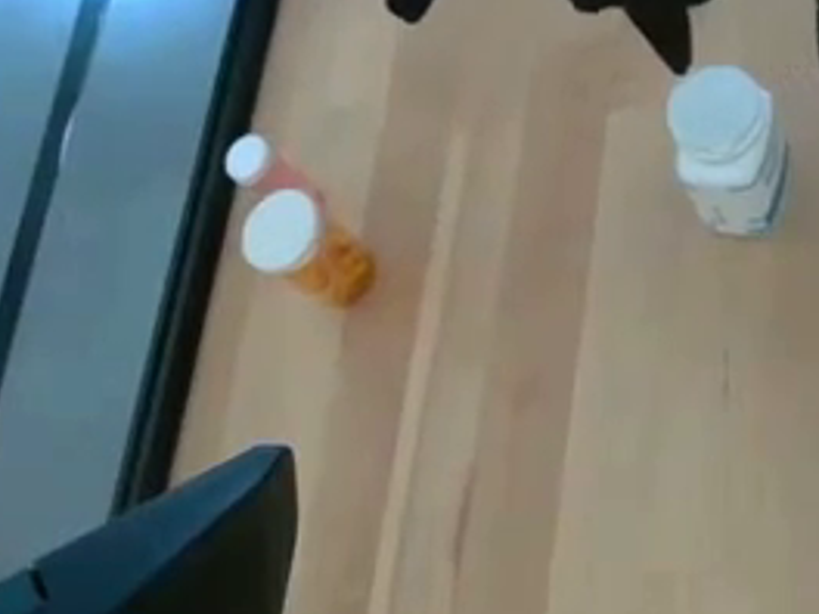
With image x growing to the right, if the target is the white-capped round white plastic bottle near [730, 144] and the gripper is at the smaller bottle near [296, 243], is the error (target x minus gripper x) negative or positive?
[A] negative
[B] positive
[B]

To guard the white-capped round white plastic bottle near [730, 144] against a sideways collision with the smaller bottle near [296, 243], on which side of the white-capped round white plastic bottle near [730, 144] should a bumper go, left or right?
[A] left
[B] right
[A]

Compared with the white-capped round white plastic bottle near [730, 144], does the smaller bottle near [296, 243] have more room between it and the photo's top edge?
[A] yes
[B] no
[A]

